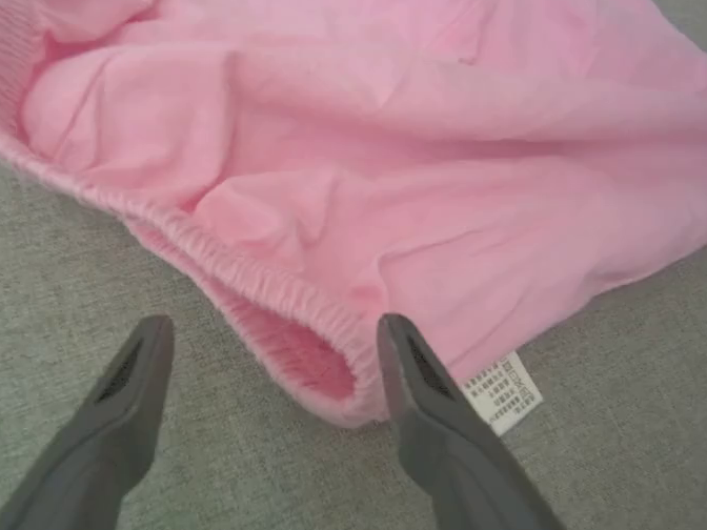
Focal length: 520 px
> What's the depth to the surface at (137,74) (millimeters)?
about 150 millimeters
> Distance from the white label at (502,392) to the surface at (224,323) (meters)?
about 0.086 meters
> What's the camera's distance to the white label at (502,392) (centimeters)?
about 15.8 centimeters
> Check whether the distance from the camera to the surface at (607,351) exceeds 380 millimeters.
no
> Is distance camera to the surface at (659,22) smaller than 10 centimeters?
no
